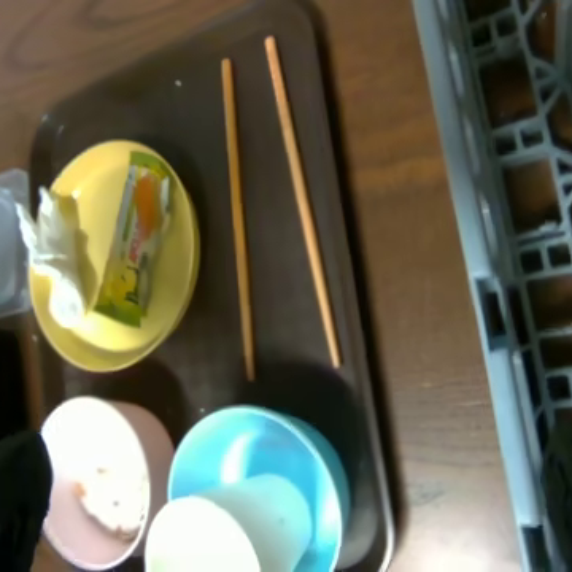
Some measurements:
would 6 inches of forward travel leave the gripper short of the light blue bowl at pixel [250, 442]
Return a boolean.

True

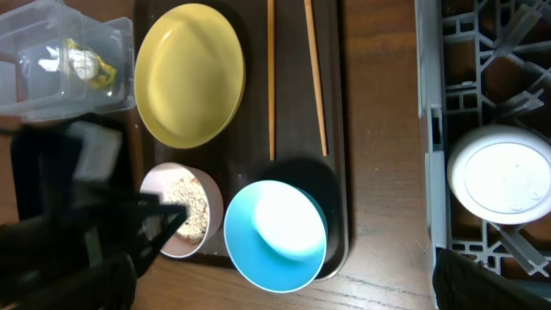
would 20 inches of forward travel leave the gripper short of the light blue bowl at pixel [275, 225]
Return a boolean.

False

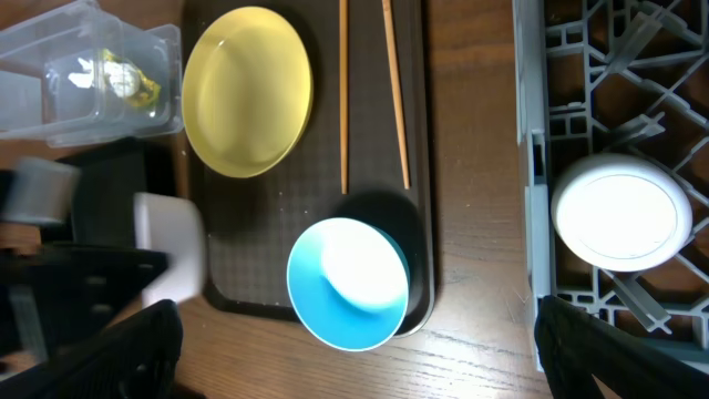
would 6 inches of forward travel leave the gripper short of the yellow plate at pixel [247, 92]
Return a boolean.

True

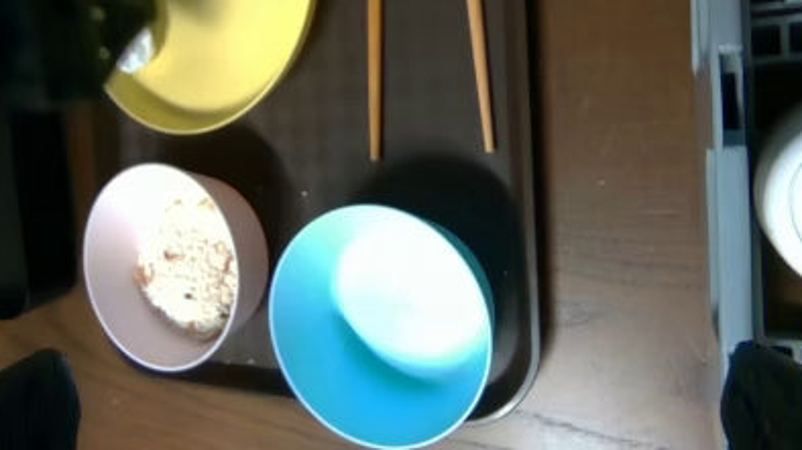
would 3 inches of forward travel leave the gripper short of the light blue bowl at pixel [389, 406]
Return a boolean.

True

